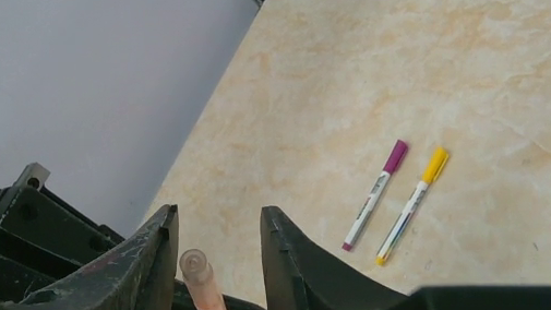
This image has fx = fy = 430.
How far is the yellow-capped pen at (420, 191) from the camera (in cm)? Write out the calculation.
Real size ≈ 14.0 cm
Opposite edges: (379, 265), (444, 150)
Size in pixels = √((444 − 379)² + (265 − 150)²) = 132 px
Distance from the camera = focal length × real size ÷ size in pixels = 430 × 14.0 ÷ 132 = 45.6 cm
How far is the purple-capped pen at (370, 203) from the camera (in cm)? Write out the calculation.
Real size ≈ 13.9 cm
Opposite edges: (346, 250), (404, 142)
Size in pixels = √((404 − 346)² + (250 − 142)²) = 123 px
Distance from the camera = focal length × real size ÷ size in pixels = 430 × 13.9 ÷ 123 = 48.6 cm
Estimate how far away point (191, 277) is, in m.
0.14
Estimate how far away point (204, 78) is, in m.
0.89
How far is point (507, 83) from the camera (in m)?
0.45
